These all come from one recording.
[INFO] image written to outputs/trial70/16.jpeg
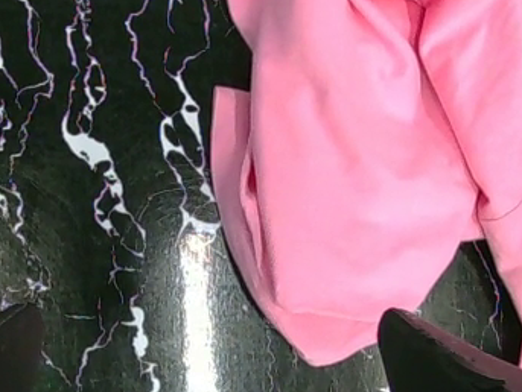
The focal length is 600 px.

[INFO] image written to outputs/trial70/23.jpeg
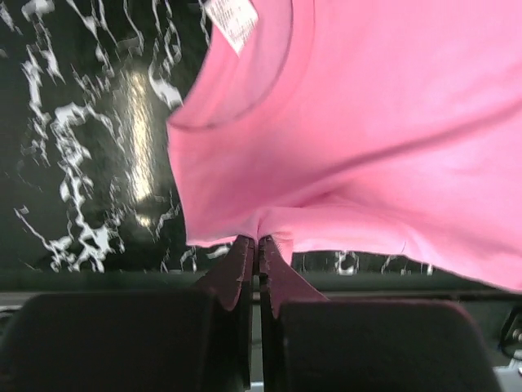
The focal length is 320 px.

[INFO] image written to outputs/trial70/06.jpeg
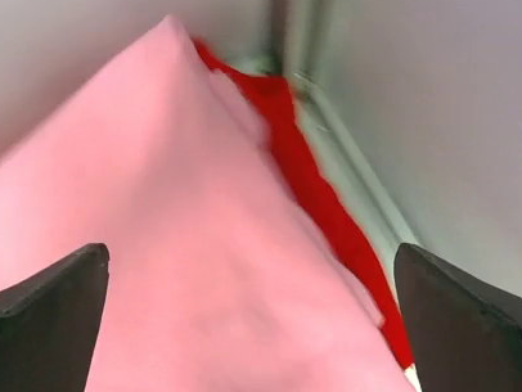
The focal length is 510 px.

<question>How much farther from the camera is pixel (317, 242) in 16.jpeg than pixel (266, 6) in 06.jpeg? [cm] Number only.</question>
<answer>6.2</answer>
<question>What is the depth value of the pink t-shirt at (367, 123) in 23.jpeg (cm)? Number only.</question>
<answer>29.1</answer>
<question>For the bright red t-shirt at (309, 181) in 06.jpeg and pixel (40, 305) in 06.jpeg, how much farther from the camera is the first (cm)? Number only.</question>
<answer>15.2</answer>
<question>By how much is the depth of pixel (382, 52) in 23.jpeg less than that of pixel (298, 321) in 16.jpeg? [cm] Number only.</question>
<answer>6.1</answer>
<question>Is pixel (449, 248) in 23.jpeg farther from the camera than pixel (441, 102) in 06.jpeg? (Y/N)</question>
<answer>Y.</answer>
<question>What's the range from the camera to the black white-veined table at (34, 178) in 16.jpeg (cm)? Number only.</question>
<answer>31.9</answer>
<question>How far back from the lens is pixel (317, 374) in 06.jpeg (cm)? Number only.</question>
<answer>22.5</answer>
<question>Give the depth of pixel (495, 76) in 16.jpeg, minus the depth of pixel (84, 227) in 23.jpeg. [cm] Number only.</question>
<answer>6.7</answer>
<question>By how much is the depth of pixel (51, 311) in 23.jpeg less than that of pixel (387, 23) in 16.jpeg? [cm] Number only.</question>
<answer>32.1</answer>
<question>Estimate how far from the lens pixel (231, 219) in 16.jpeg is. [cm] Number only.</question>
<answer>34.0</answer>
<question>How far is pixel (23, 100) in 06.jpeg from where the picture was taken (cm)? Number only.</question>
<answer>23.7</answer>
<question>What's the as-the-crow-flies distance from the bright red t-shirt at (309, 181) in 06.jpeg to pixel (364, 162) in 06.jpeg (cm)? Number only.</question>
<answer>4.4</answer>
